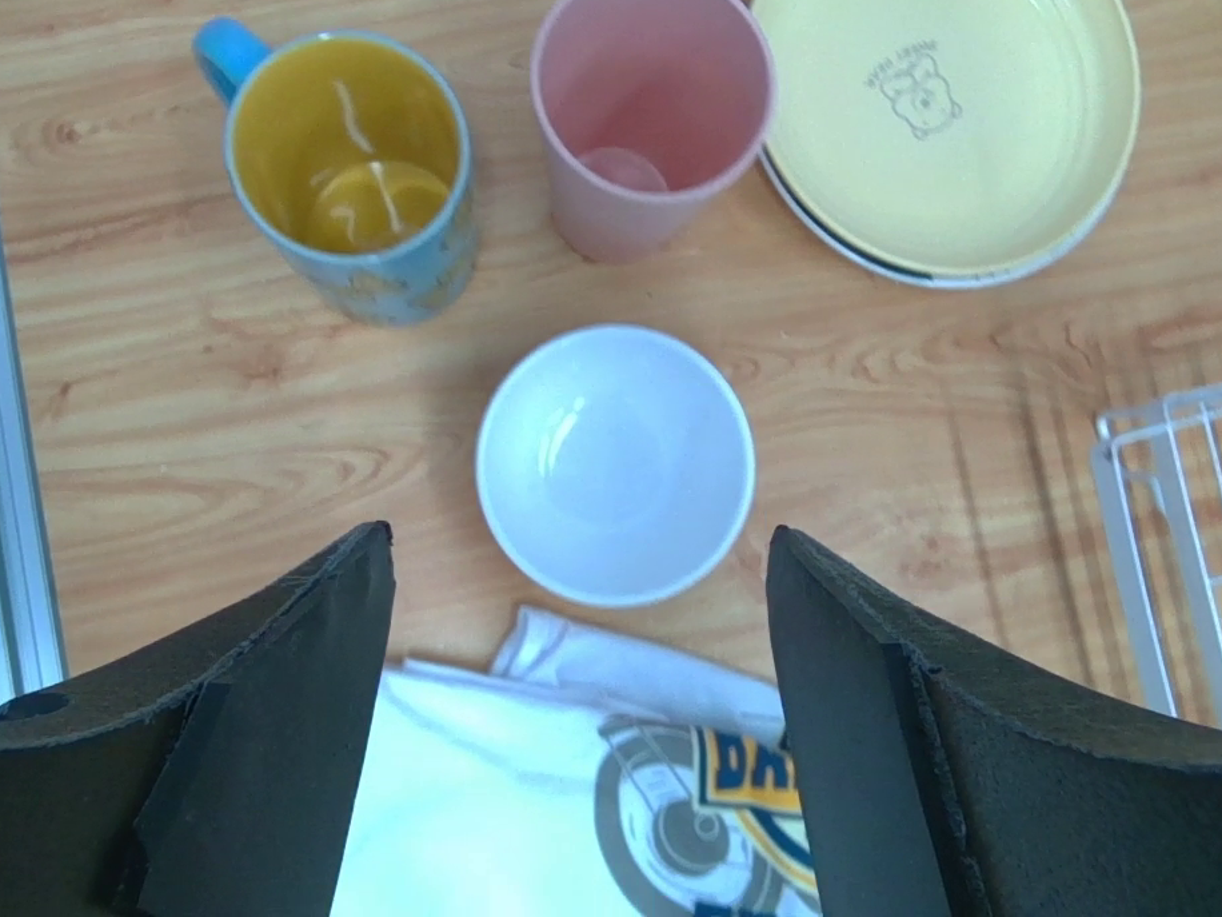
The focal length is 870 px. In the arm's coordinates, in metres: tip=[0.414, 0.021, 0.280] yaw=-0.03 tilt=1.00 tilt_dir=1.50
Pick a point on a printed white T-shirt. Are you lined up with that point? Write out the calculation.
Printed white T-shirt: at (560, 800)
Where the gripper would land if it went straight down: (548, 554)
Gap right in the image ≈ 0.008 m
Gap up in the image ≈ -0.106 m
Image right, in the arm's axes = (cos(yaw), sin(yaw)) = (cos(-0.03), sin(-0.03)) = (1.000, -0.030)
Image up, in the arm's axes = (-sin(yaw), cos(yaw)) = (0.030, 1.000)
Move = gap right * image right + gap up * image up = 0.008 * (1.000, -0.030) + (-0.106) * (0.030, 1.000) = (0.005, -0.106) m
Goal = tip + move = (0.414, 0.021) + (0.005, -0.106) = (0.419, -0.085) m
Distance to move = sqrt(0.005^2 + (-0.106)^2) = 0.106 m
Lined up (within 0.02 m)? 0.106 >= 0.02, so no
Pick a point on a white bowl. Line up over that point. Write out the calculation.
White bowl: at (617, 461)
Where the gripper would land if it went straight down: (548, 554)
Gap right in the image ≈ 0.033 m
Gap up in the image ≈ 0.044 m
Image right, in the arm's axes = (cos(yaw), sin(yaw)) = (cos(-0.03), sin(-0.03)) = (1.000, -0.030)
Image up, in the arm's axes = (-sin(yaw), cos(yaw)) = (0.030, 1.000)
Move = gap right * image right + gap up * image up = 0.033 * (1.000, -0.030) + 0.044 * (0.030, 1.000) = (0.034, 0.043) m
Goal = tip + move = (0.414, 0.021) + (0.034, 0.043) = (0.448, 0.064) m
Distance to move = sqrt(0.034^2 + 0.043^2) = 0.055 m
Lined up before moving (within 0.02 m)? 0.055 >= 0.02, so no
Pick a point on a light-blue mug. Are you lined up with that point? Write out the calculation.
Light-blue mug: at (348, 166)
Where the gripper would land if it went straight down: (548, 554)
Gap right in the image ≈ -0.094 m
Gap up in the image ≈ 0.176 m
Image right, in the arm's axes = (cos(yaw), sin(yaw)) = (cos(-0.03), sin(-0.03)) = (1.000, -0.030)
Image up, in the arm's axes = (-sin(yaw), cos(yaw)) = (0.030, 1.000)
Move = gap right * image right + gap up * image up = -0.094 * (1.000, -0.030) + 0.176 * (0.030, 1.000) = (-0.089, 0.179) m
Goal = tip + move = (0.414, 0.021) + (-0.089, 0.179) = (0.325, 0.200) m
Distance to move = sqrt((-0.089)^2 + 0.179^2) = 0.200 m
Lined up (within 0.02 m)? 0.200 >= 0.02, so no
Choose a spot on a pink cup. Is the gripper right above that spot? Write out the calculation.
Pink cup: at (646, 107)
Where the gripper would land if it went straight down: (548, 554)
Gap right in the image ≈ 0.041 m
Gap up in the image ≈ 0.198 m
Image right, in the arm's axes = (cos(yaw), sin(yaw)) = (cos(-0.03), sin(-0.03)) = (1.000, -0.030)
Image up, in the arm's axes = (-sin(yaw), cos(yaw)) = (0.030, 1.000)
Move = gap right * image right + gap up * image up = 0.041 * (1.000, -0.030) + 0.198 * (0.030, 1.000) = (0.047, 0.197) m
Goal = tip + move = (0.414, 0.021) + (0.047, 0.197) = (0.461, 0.218) m
Distance to move = sqrt(0.047^2 + 0.197^2) = 0.203 m
Lined up (within 0.02 m)? 0.203 >= 0.02, so no
